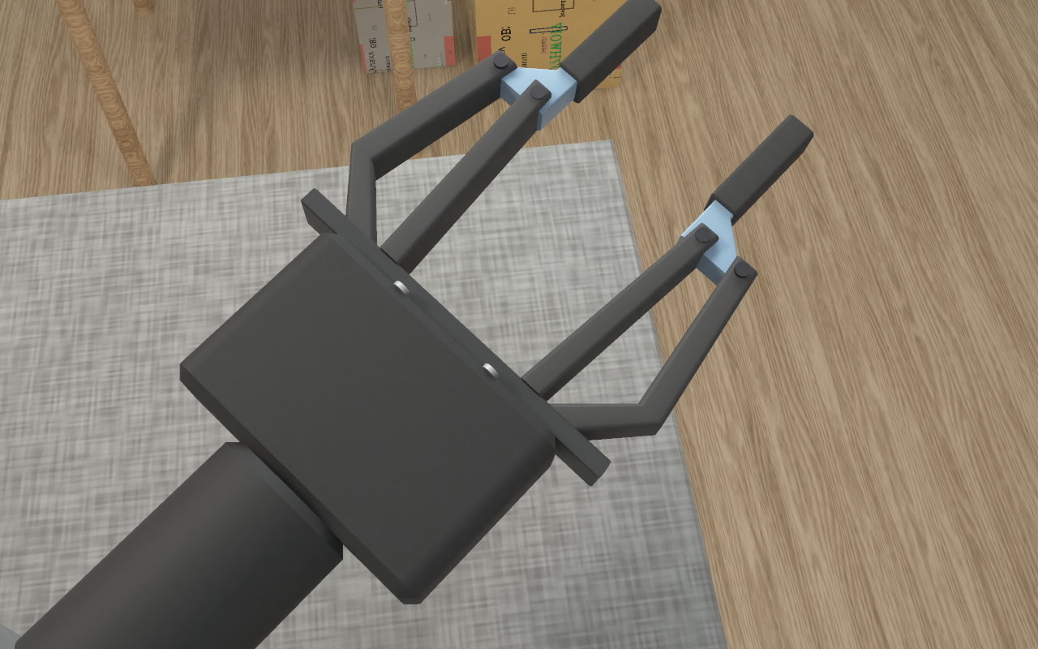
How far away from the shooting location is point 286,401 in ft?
1.018

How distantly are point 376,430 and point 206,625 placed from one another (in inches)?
2.51

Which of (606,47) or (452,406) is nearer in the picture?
(452,406)

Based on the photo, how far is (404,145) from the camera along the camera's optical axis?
0.346m

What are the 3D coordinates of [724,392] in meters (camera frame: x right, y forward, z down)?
(0.261, 1.492, 0.086)

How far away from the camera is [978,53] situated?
1818mm

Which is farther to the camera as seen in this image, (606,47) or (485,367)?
(606,47)

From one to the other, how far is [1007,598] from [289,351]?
1238 millimetres

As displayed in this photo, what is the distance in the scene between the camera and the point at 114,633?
28.4 centimetres

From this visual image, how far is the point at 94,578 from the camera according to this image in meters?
0.295

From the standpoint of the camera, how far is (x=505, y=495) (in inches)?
12.11

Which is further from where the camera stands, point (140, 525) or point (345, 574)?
point (345, 574)

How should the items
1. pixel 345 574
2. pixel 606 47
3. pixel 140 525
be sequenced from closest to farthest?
pixel 140 525
pixel 606 47
pixel 345 574

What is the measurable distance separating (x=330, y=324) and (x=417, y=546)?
64 mm

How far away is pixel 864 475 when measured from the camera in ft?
4.681

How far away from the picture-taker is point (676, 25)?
1856mm

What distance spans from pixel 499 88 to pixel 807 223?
4.415 feet

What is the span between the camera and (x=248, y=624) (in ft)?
0.972

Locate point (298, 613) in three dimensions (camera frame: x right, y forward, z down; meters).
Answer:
(-0.077, 0.411, 0.101)

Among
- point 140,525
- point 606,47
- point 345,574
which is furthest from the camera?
point 345,574

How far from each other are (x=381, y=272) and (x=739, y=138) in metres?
1.465

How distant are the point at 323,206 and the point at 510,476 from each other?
0.095 meters

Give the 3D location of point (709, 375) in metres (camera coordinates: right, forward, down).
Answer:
(0.244, 1.506, 0.065)
